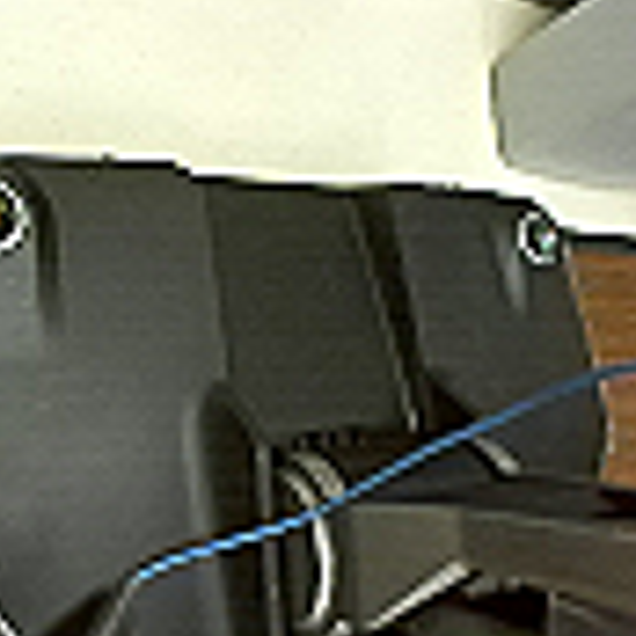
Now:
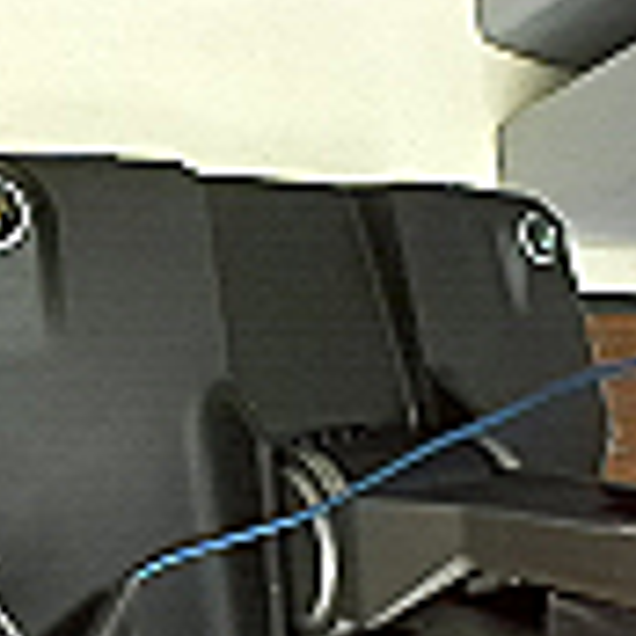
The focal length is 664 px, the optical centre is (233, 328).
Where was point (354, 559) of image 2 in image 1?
[353, 561]
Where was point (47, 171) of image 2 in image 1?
[45, 172]
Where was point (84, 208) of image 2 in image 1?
[83, 211]
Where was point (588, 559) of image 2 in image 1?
[587, 572]
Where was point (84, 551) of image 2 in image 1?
[82, 555]
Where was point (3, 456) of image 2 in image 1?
[2, 460]
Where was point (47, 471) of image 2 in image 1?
[46, 475]
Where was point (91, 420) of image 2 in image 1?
[90, 423]
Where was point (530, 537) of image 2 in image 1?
[528, 548]
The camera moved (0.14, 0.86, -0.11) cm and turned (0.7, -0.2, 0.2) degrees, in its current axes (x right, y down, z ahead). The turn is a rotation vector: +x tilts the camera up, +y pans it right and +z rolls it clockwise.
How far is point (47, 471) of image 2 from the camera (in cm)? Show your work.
In image 1: (46, 475)
Lens distortion: small
Without the rotation = (46, 475) rotated by (-0.7, 0.2, -0.2) degrees = (49, 484)
Disparity in y = 484 - 471 = 13 px
Pixels from centre = 484 - 328 = 156 px
Depth = (focal length · move down - pixels from centre · move ahead) / disparity = (664 · 0.86 - 156 · (-0.11)) / 13 = (571.04 - (-17.16)) / 13 = 588.2 / 13 = 45.2 cm
